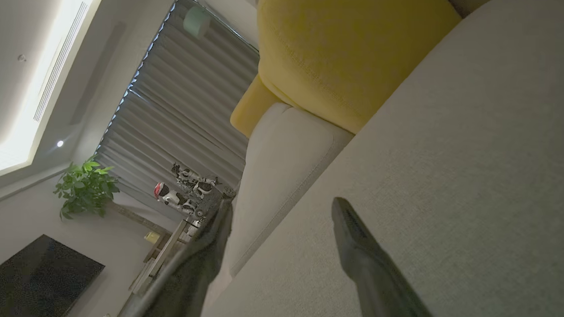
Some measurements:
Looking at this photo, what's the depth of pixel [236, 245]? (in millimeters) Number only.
741
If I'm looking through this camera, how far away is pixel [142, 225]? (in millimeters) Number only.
3518
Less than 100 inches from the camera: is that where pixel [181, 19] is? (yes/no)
no
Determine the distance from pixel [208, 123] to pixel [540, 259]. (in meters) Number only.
3.899
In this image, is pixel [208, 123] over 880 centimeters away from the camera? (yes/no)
no
